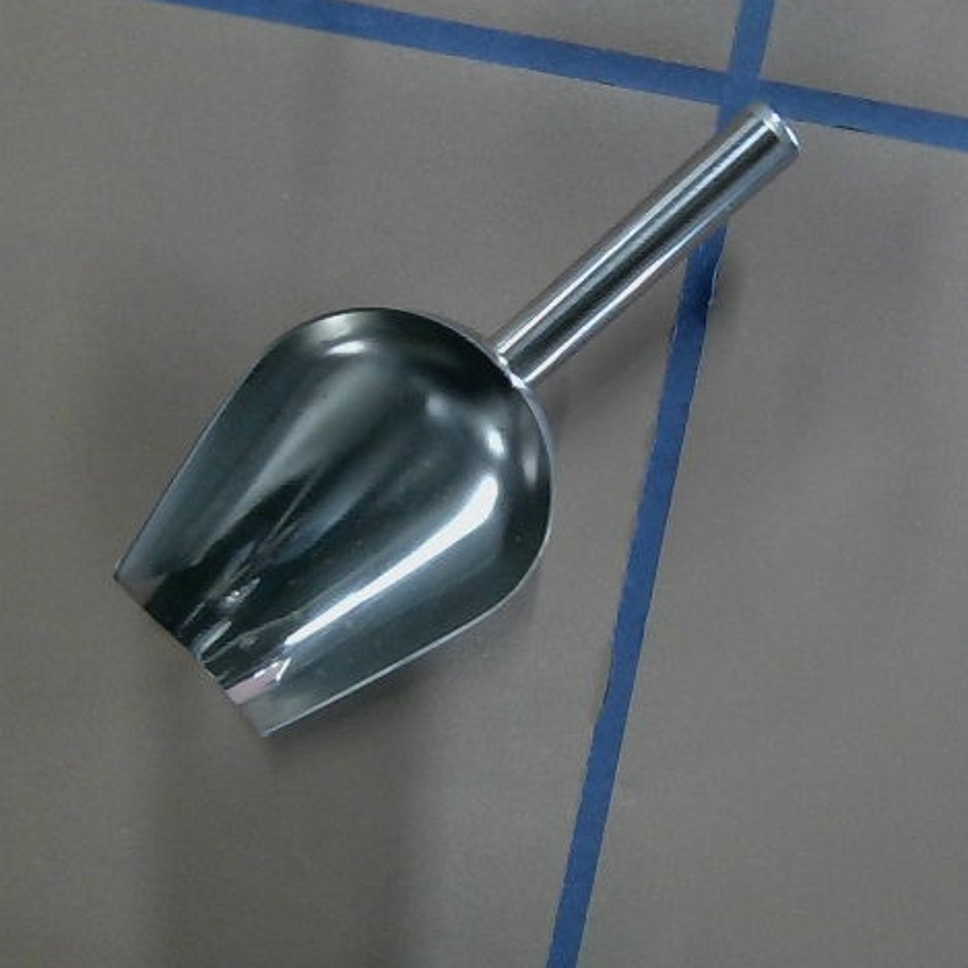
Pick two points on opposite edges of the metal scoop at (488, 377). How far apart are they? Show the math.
Actual size ≈ 22.8 cm
Edge pixels: (196, 655), (769, 110)
Apparent size = √((769 − 196)² + (655 − 110)²) = 791 px
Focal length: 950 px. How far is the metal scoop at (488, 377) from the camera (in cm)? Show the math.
Distance = focal length × actual size ÷ apparent size = 950 × 22.8 ÷ 791 = 27.4 cm
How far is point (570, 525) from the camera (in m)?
0.309
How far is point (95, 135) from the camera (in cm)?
29.5
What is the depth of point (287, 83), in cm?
29.3
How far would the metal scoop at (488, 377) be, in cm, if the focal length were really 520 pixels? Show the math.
Distance = focal length × actual size ÷ apparent size = 520 × 22.8 ÷ 791 = 15.0 cm
